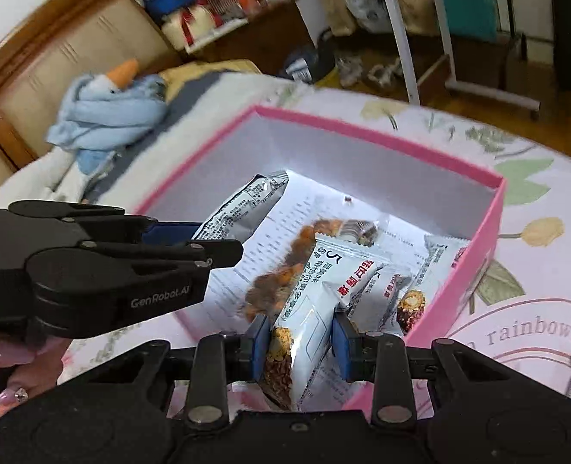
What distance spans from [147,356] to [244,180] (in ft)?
1.076

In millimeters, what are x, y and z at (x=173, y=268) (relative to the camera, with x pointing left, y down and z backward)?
(47, 15, -130)

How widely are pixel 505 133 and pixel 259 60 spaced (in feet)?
3.029

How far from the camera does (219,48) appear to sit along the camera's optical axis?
92.9 centimetres

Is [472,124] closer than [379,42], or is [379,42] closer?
[472,124]

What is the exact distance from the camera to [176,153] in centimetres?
63.9

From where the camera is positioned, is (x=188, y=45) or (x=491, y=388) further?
(x=188, y=45)

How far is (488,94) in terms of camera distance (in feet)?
3.025

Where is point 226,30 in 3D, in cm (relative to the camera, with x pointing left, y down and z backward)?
(20.0, -67.4, -90.9)

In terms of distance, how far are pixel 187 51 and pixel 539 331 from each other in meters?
1.149

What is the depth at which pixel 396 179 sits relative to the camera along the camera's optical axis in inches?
10.37

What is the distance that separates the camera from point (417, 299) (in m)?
0.227

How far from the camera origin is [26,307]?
8.6cm

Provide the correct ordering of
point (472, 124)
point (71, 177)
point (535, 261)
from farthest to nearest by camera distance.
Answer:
point (71, 177) > point (472, 124) > point (535, 261)

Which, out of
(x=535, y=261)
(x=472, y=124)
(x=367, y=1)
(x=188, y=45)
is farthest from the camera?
(x=367, y=1)

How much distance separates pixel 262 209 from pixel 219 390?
0.144 meters

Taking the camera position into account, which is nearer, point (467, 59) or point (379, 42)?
point (467, 59)

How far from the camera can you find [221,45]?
92.6cm

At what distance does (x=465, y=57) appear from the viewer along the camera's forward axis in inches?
40.57

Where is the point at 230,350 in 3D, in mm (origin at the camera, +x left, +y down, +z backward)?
(17, 36, -94)

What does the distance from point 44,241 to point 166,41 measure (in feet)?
3.875

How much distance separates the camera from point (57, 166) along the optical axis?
75.4 cm

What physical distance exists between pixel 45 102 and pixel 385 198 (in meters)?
1.151
